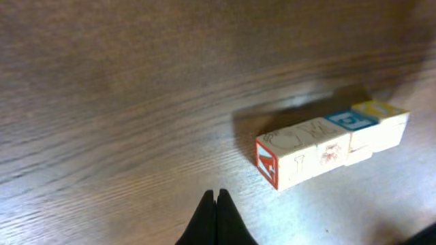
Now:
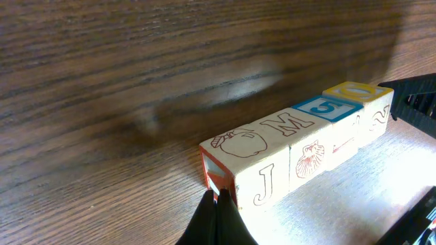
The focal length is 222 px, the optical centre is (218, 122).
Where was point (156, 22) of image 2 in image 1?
[253, 63]
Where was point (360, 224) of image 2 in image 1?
[385, 220]
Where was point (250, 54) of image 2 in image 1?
[305, 79]
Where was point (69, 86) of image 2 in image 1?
[205, 98]
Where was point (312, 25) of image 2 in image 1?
[353, 58]
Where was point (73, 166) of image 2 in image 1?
[199, 141]
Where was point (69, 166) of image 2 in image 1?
[197, 141]
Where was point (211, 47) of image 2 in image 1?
[281, 76]
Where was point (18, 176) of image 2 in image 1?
[175, 144]
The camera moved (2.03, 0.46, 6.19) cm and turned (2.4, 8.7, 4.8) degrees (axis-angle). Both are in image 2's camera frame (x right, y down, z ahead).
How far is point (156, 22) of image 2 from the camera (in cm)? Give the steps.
In image 1: (253, 63)
Lens distortion: small
Without the rotation = (253, 63) rotated by (-2.4, -8.7, -4.8) degrees = (214, 72)
Shift in x = 214 − 156 = 58 px
Pixels from centre = 214 − 218 = -4 px
Depth = (focal length × move right − pixels from centre × move ahead) / shift = (222 × 2.03 − (-4) × 6.19) / 58 = (450.66 − (-24.76)) / 58 = 475.42 / 58 = 8.2 cm
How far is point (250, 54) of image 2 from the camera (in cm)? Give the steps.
In image 1: (305, 79)
Lens distortion: small
Without the rotation = (305, 79) rotated by (-2.4, -8.7, -4.8) degrees = (264, 85)
Shift in y = 85 − 54 = 31 px
Pixels from centre = 85 − 122 = -37 px
Depth = (focal length × move down − pixels from centre × move ahead) / shift = (222 × 0.46 − (-37) × 6.19) / 31 = (102.12 − (-229.03)) / 31 = 331.15 / 31 = 10.7 cm
